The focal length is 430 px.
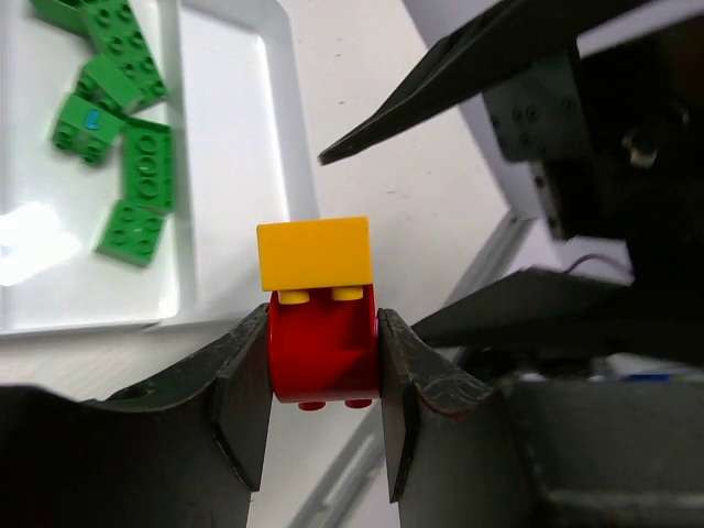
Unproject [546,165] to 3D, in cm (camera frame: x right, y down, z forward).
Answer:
(8.5, -4.3, 18.1)

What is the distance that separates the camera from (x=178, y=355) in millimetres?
295

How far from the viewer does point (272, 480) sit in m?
0.322

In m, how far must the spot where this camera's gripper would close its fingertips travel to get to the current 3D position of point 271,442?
0.218

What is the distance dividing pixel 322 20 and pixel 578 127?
0.403 metres

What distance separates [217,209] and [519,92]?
239mm

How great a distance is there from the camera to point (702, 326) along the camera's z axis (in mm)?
129

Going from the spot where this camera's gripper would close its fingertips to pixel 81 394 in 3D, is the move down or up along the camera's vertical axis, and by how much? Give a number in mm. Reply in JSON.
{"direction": "down", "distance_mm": 58}

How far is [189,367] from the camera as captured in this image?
9.0cm

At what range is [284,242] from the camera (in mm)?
125

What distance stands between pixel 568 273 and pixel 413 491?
0.459 feet

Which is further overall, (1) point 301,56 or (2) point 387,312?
(1) point 301,56

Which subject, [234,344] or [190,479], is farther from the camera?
[234,344]

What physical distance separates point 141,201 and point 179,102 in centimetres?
7.6

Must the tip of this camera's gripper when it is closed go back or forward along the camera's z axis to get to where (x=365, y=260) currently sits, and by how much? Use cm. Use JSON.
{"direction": "back", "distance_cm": 2.5}

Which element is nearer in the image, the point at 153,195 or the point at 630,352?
the point at 630,352

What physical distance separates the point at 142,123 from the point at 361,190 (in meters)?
0.223

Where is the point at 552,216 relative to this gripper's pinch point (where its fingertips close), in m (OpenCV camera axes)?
(0.098, -0.040, 0.041)

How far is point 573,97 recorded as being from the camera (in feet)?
0.474

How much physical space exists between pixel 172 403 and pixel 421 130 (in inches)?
21.25

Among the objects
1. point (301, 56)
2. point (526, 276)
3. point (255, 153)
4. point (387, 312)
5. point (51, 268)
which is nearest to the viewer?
point (387, 312)

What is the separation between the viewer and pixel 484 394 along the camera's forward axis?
7.5 centimetres

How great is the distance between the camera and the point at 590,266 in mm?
719

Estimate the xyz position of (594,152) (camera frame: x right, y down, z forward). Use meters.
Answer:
(0.087, -0.040, 0.148)

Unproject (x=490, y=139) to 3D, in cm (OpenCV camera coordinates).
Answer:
(23.9, -21.1, 70.4)

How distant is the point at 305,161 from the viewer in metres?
0.360

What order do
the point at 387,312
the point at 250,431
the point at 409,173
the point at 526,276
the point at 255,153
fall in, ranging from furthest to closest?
1. the point at 409,173
2. the point at 255,153
3. the point at 526,276
4. the point at 387,312
5. the point at 250,431
